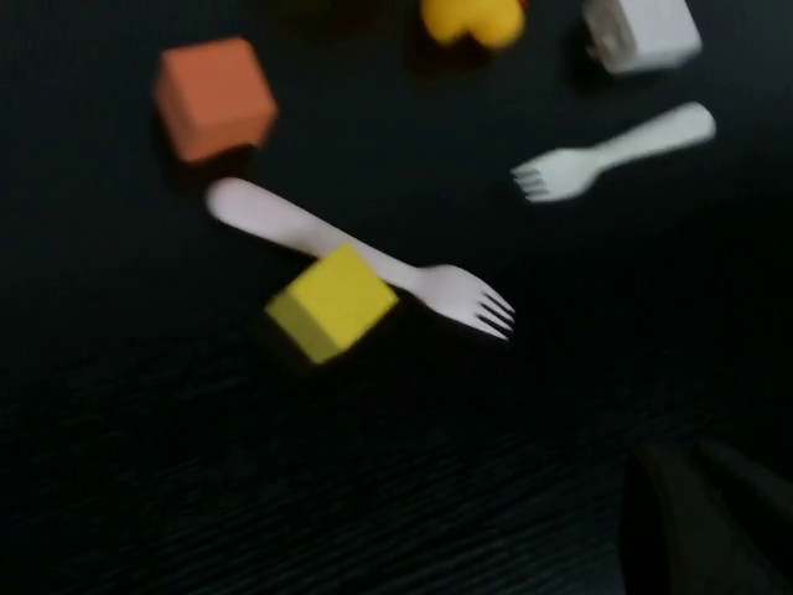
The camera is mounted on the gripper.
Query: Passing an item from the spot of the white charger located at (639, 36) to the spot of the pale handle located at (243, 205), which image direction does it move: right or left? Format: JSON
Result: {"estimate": "left"}
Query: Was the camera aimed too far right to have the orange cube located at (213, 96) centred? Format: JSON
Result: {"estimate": "yes"}
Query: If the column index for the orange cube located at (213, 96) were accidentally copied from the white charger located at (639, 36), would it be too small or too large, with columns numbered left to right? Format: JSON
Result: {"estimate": "too large"}
